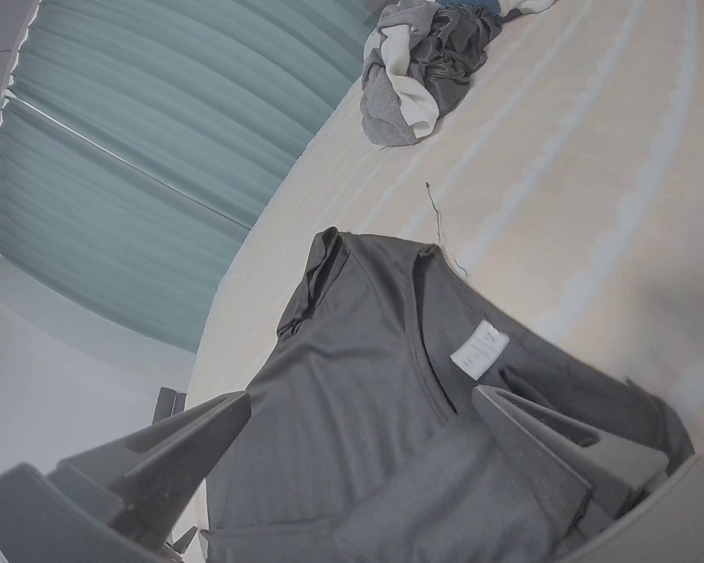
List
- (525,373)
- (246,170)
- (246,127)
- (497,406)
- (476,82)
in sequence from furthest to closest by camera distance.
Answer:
(246,170) > (246,127) > (476,82) > (525,373) > (497,406)

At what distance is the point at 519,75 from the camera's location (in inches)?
7.12

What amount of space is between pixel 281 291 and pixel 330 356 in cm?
24.0

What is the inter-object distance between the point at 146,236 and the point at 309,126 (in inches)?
57.96

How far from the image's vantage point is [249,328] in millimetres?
523

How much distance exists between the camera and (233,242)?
1720 millimetres

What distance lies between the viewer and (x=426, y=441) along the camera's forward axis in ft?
0.423

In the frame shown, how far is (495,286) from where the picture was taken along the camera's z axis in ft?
0.471

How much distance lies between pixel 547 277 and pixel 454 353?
7.2 cm

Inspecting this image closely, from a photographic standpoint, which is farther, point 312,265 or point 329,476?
point 312,265

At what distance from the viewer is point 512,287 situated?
0.134 metres

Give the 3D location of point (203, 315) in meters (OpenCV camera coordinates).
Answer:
(-1.408, 0.328, 2.085)

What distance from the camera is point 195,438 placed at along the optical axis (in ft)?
0.186

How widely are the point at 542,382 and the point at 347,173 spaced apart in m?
0.437

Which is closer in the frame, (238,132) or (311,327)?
(311,327)

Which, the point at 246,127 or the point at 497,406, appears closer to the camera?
the point at 497,406

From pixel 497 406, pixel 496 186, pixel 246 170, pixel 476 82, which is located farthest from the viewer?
pixel 246 170

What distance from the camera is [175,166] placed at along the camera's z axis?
1.285 m

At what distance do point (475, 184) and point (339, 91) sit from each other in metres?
1.544

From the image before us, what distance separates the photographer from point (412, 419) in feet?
0.476

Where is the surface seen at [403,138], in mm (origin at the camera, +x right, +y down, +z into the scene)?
(69, -191, 292)

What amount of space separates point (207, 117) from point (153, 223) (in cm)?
87.3

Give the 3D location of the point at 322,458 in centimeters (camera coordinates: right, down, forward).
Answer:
(-2.6, 15.6, 18.7)
